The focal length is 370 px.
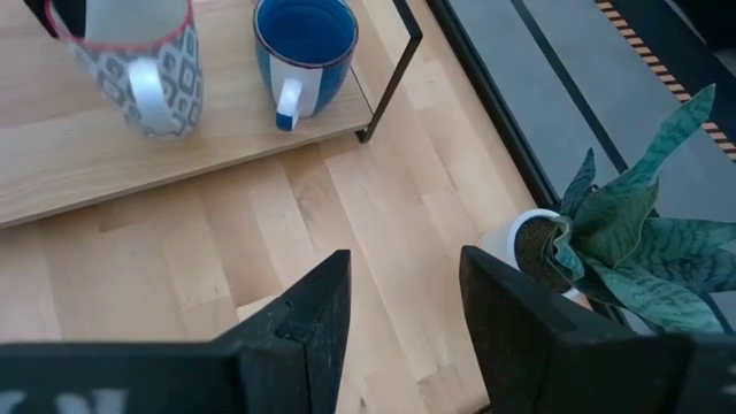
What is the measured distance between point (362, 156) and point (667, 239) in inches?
11.65

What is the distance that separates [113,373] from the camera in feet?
0.113

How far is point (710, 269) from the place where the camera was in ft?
0.884

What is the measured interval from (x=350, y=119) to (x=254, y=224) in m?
0.151

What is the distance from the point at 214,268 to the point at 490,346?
12.95 inches

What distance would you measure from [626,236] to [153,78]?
1.142 feet

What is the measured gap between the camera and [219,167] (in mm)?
355

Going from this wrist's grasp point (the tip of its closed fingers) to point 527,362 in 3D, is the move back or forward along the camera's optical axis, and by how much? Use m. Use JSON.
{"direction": "back", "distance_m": 0.041}

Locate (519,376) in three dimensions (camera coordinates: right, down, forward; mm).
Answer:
(29, 33, 72)

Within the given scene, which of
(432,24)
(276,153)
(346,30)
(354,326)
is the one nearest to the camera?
(346,30)

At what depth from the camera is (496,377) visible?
0.083m

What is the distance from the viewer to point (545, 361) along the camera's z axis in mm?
62

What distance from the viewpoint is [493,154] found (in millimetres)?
482

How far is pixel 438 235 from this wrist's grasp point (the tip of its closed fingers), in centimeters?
32.4

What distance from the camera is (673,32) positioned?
218.6 centimetres

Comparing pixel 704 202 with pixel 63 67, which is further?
pixel 704 202

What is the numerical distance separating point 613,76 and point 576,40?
280mm

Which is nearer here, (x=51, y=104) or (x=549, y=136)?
(x=51, y=104)

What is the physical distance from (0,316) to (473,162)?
492 mm

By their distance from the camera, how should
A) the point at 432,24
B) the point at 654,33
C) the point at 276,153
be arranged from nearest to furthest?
the point at 276,153 < the point at 432,24 < the point at 654,33

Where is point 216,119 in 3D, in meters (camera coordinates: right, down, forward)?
(-0.150, -0.085, 0.366)

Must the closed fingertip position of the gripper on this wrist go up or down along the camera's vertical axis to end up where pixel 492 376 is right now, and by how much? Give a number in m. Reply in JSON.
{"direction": "down", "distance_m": 0.021}

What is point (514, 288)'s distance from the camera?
77mm

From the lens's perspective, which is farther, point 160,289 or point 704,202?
point 704,202

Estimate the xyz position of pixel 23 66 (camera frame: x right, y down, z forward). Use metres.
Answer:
(-0.318, -0.128, 0.340)

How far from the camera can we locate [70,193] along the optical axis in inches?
12.22

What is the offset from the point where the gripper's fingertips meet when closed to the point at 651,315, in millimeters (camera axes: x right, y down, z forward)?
(189, 60, 151)
